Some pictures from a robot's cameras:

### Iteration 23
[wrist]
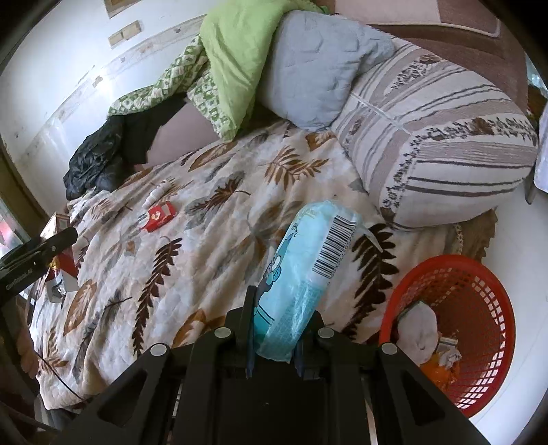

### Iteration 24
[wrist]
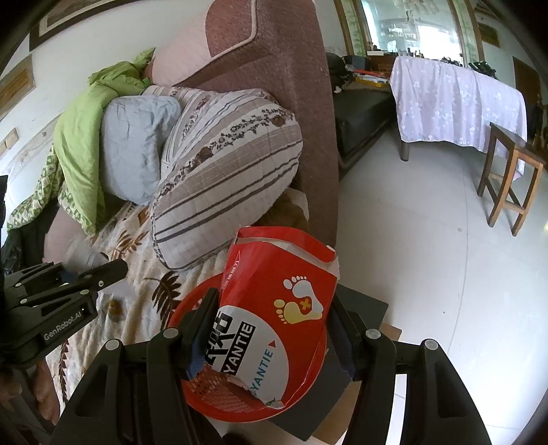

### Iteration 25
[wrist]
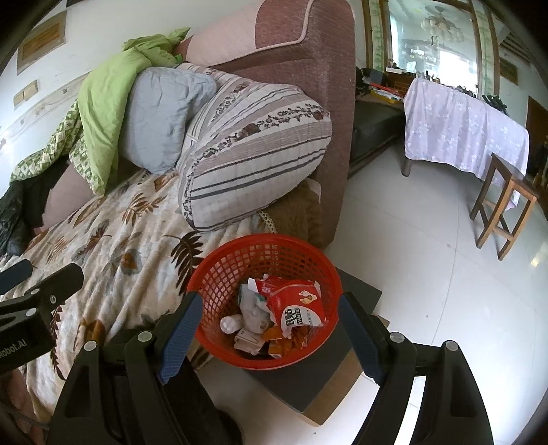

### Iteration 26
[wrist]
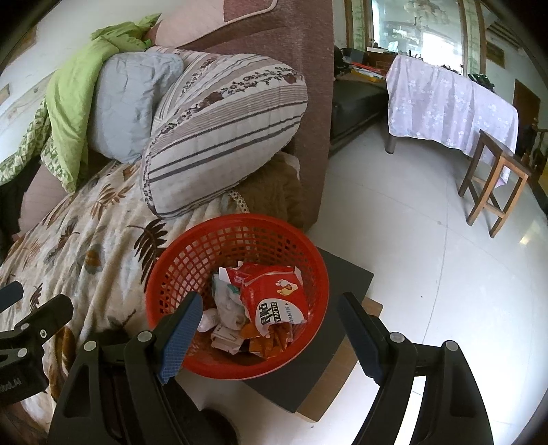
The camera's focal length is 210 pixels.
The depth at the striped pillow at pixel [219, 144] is 0.254 m.
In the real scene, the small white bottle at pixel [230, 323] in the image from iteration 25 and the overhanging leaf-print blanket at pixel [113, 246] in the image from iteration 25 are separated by 0.301 m, point to point.
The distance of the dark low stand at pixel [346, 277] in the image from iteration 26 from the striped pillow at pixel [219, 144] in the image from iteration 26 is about 0.342 m.
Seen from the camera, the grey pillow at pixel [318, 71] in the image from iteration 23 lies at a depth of 0.399 m.
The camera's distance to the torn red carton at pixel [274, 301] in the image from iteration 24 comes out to 0.087 m.
